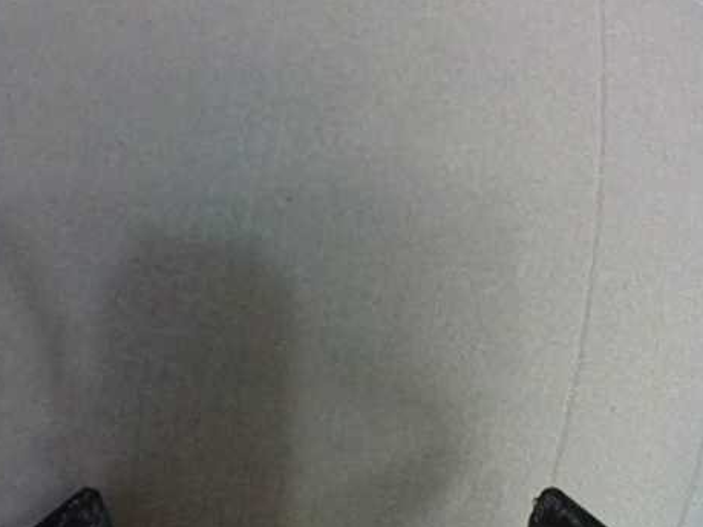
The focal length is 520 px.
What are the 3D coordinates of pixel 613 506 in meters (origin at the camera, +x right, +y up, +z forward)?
(0.074, -0.067, 0.123)

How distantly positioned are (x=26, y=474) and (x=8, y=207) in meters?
0.056

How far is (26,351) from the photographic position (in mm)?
90

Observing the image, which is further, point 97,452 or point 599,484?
point 599,484

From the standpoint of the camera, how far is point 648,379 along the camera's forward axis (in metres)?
0.126

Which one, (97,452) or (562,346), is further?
(562,346)

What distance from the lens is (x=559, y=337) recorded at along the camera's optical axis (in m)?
0.118

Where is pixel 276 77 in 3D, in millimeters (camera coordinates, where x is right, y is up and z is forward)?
(-15, 39, 103)

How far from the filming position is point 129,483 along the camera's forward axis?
0.310 feet

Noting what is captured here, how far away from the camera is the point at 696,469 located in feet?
0.433

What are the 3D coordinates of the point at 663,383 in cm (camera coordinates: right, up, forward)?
(8.8, -3.4, 12.7)

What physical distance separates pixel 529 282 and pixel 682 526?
105 mm

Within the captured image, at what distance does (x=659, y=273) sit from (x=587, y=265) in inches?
1.06

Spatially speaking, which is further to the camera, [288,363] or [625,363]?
[625,363]

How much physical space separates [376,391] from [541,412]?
0.140 feet

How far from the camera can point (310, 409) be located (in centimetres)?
10.4

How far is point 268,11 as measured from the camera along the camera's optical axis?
103mm

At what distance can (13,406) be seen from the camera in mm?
89

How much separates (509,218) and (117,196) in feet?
0.277

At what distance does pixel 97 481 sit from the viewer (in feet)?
0.305

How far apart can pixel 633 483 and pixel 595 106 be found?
104 mm
